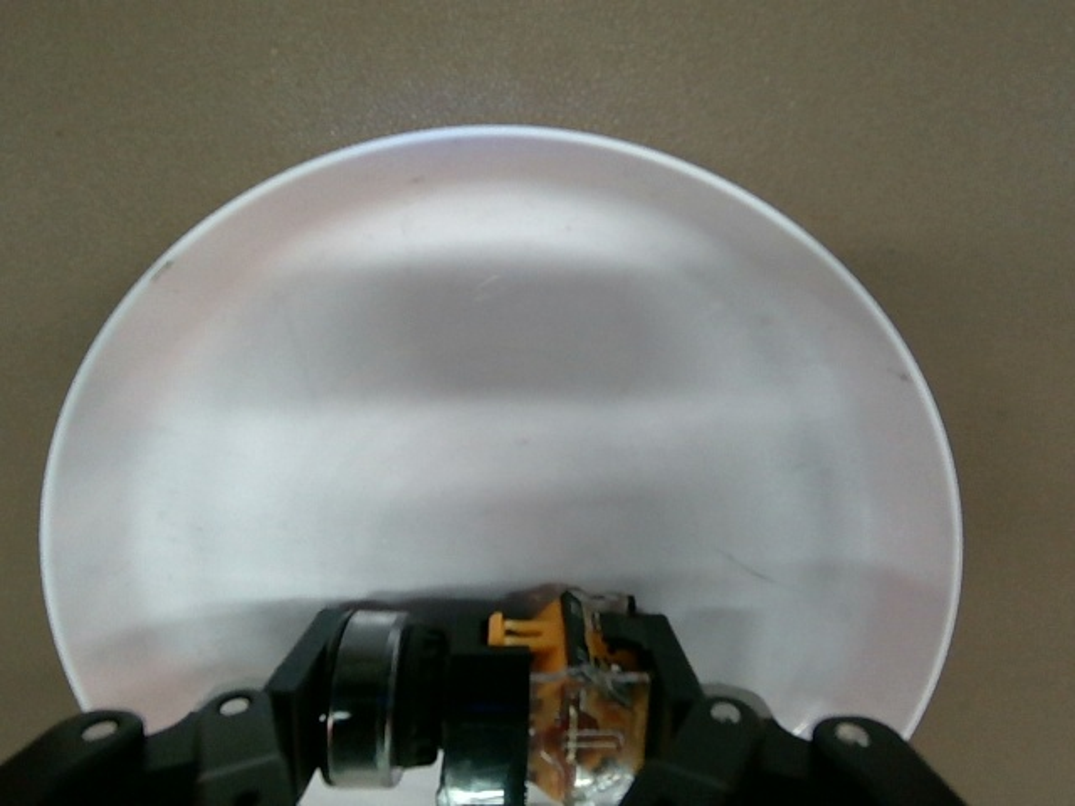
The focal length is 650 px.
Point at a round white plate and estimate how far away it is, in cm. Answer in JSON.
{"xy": [494, 360], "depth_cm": 13.7}
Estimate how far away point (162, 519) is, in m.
0.14
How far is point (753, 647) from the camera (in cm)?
15.4
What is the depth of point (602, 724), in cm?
12.7
